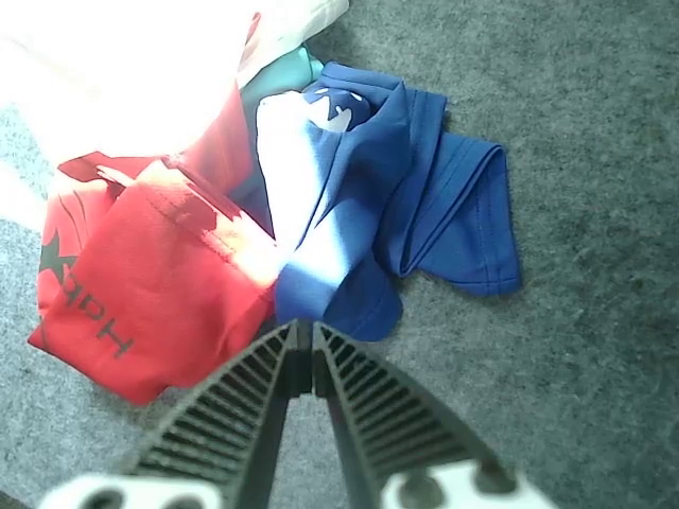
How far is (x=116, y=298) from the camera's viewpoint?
23.7 centimetres

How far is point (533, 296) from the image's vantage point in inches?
10.88

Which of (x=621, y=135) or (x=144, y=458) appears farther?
(x=621, y=135)

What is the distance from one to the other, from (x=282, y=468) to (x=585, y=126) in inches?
10.60

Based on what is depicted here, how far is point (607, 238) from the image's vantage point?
10.75 inches

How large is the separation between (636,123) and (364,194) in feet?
0.55

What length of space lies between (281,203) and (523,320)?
15.6 cm

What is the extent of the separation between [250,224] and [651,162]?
0.748 feet

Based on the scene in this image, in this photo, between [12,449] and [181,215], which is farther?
[12,449]

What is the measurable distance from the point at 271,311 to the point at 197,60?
5.10 inches

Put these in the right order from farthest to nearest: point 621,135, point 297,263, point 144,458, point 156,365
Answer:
point 621,135 → point 156,365 → point 297,263 → point 144,458

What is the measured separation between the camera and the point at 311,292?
0.699 ft

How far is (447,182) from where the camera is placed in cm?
27.4

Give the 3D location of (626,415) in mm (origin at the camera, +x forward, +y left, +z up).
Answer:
(263, -158, -87)

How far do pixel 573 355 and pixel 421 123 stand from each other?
0.16 metres

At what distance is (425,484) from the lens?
7.5cm

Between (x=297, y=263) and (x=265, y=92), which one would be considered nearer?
(x=297, y=263)

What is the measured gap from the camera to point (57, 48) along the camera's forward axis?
0.18m

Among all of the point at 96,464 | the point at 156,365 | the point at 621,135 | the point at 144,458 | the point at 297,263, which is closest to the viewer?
the point at 144,458

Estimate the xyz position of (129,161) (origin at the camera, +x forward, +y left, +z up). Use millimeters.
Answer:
(225, 97, 44)

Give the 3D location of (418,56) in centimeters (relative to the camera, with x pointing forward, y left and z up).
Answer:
(30.0, -5.0, 12.4)

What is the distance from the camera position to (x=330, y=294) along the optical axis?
0.699ft

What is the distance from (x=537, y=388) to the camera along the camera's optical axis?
27.1cm
